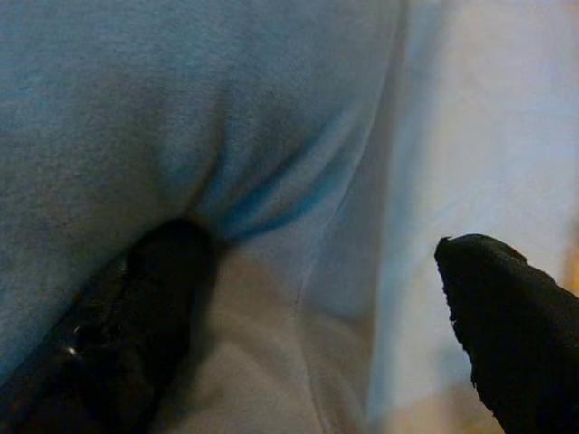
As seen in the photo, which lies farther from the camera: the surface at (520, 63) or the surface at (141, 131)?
the surface at (520, 63)
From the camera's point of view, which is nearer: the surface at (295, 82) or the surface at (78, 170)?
the surface at (78, 170)
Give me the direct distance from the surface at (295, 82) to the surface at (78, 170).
1.8 in
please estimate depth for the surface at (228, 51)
2.7 in
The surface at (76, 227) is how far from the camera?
2.5 in
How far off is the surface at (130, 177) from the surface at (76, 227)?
0.5 in
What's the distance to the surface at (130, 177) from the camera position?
2.6 in
